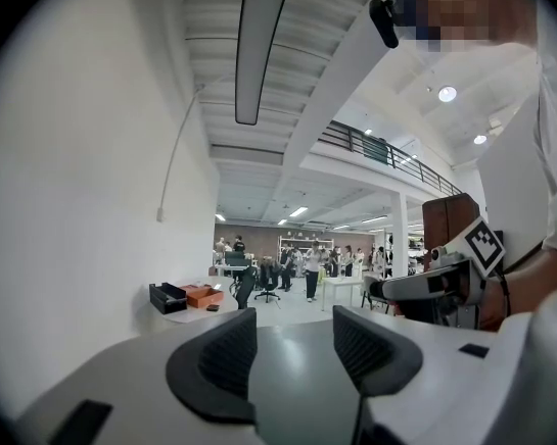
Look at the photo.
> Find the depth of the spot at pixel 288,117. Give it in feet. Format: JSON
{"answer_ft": 5.2}
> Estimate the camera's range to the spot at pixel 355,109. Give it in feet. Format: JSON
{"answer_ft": 9.9}
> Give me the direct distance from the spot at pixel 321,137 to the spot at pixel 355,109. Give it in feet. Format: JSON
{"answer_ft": 5.2}
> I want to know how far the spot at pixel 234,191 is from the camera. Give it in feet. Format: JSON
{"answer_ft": 12.8}
